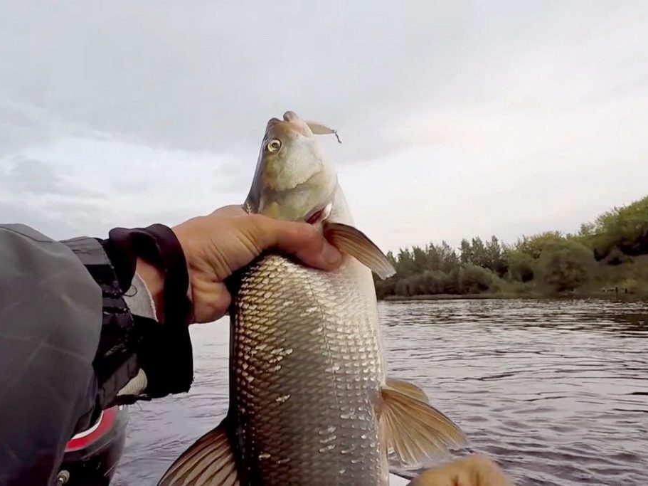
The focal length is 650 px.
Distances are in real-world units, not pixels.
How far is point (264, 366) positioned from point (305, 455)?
1.10ft

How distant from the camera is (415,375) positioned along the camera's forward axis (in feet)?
46.2

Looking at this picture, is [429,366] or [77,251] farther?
[429,366]

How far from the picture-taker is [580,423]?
951 centimetres

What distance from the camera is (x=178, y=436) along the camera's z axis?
10.1 metres

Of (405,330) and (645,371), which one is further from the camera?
(405,330)

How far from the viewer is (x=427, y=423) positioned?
93.9 inches

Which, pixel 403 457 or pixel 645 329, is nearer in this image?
pixel 403 457

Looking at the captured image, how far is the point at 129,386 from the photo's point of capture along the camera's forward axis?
226 cm

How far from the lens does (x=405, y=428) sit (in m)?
2.38

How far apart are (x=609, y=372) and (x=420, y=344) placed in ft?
24.2

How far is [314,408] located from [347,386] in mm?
143

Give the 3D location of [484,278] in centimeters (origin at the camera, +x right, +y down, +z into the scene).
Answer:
(1429, 318, 5821)

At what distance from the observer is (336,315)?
94.2 inches

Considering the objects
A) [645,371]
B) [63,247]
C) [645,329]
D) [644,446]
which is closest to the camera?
[63,247]

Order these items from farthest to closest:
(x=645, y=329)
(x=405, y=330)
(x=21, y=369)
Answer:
(x=405, y=330)
(x=645, y=329)
(x=21, y=369)

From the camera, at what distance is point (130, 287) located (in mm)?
2125

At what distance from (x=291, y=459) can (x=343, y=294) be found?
2.03ft

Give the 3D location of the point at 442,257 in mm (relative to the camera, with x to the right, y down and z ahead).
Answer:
(11560, 1453, 63437)

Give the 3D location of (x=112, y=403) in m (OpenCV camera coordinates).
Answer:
(-0.66, 0.50, 2.05)

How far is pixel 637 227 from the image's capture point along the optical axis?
58.6 m

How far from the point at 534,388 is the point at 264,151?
1070 centimetres

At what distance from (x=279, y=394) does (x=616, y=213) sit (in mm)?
72058
